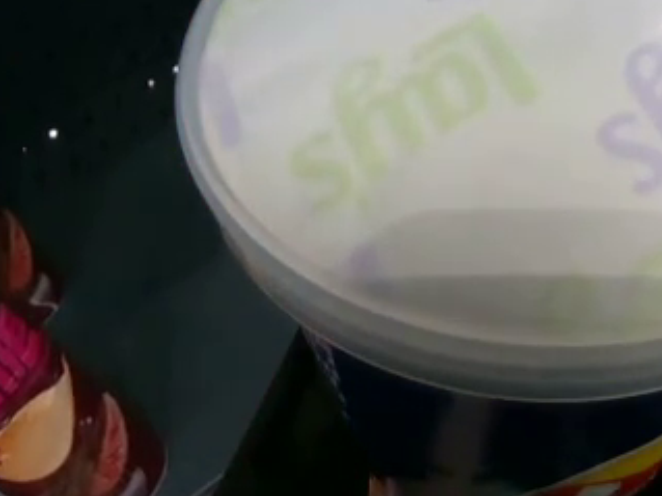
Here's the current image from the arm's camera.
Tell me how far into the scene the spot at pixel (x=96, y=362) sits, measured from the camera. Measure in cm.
about 40.5 cm
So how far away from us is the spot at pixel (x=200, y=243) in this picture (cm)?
about 45.4 cm
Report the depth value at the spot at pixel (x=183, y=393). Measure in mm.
about 375 mm
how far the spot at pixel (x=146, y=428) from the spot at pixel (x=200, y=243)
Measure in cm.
about 14.1 cm
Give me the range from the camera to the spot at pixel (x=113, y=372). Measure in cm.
about 39.6 cm
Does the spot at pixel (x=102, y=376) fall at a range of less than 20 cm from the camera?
no
